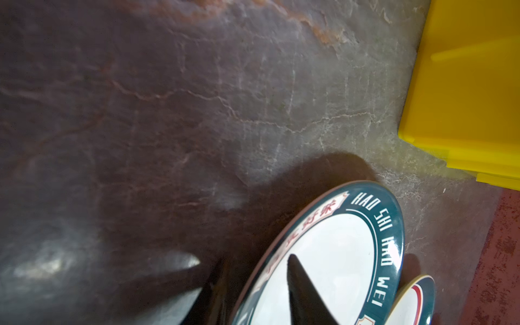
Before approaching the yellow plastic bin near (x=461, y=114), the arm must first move 14.4 cm to the right and 5.7 cm up.
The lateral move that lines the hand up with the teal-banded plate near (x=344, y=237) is 6.1 cm to the right.
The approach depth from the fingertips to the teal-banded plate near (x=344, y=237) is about 3.1 cm.
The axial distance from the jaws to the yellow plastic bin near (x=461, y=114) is 6.7 cm.
